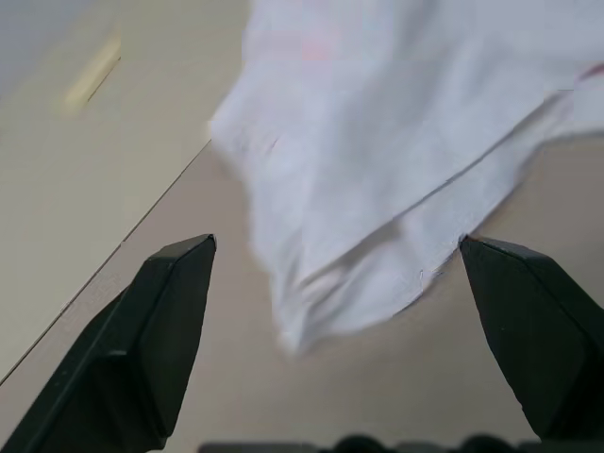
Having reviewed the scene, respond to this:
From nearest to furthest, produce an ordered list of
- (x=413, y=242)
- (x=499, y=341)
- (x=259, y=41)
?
(x=499, y=341)
(x=413, y=242)
(x=259, y=41)

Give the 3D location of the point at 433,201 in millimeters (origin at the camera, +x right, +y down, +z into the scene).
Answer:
(65, -13, 180)

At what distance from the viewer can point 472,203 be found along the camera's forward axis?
0.180 metres

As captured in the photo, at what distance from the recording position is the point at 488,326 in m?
0.092

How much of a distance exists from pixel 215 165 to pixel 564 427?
26.0cm

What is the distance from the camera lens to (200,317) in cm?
9.1

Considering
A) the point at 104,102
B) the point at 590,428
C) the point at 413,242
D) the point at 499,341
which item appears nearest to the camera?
the point at 590,428

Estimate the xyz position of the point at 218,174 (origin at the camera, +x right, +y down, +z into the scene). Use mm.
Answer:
(-61, -41, 280)

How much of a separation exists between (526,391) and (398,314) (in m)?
0.101

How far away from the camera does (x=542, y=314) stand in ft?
0.230

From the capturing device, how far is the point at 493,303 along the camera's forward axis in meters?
0.089

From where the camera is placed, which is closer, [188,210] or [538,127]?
[538,127]

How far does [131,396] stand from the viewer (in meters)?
0.063

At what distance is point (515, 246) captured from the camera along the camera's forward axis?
0.087m

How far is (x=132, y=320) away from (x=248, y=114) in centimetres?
19.7

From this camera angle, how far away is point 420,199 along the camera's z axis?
17.9 cm

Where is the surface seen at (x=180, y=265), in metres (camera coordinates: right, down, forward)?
(-0.024, 0.008, 0.077)

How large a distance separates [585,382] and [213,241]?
0.086 m

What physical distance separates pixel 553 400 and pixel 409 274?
111 millimetres

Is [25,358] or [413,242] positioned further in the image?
[25,358]

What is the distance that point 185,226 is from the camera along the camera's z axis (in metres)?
0.266

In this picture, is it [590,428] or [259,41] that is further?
[259,41]
